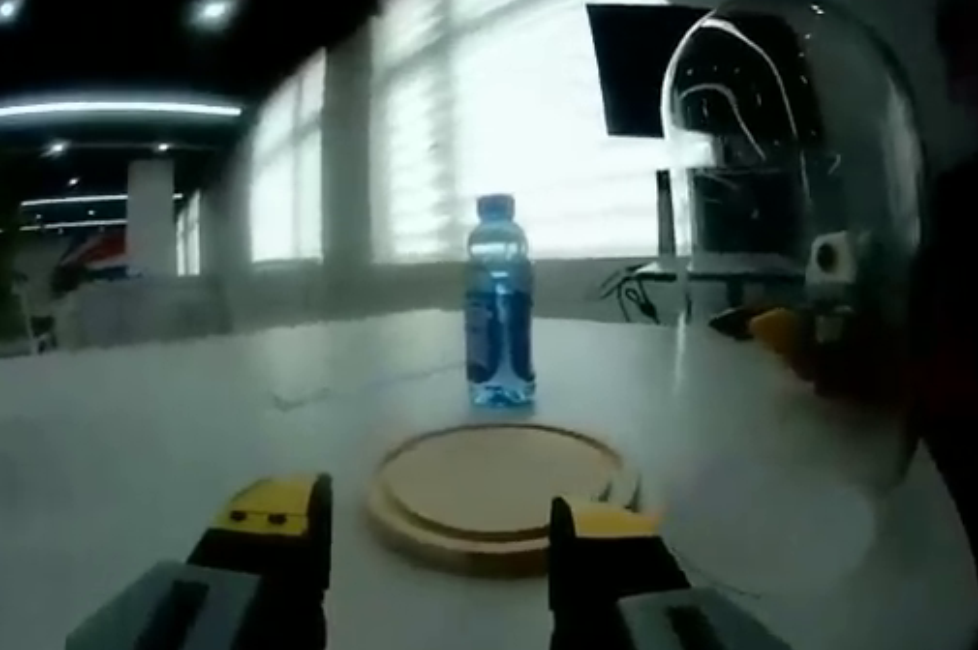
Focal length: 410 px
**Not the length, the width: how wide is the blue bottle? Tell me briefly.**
7cm, roughly.

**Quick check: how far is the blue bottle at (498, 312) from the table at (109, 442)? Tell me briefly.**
Best guess: 43cm.

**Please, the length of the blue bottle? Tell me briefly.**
About 22cm.

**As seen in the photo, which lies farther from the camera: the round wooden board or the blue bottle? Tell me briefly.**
It would be the blue bottle.

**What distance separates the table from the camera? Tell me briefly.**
The camera is 29cm from the table.

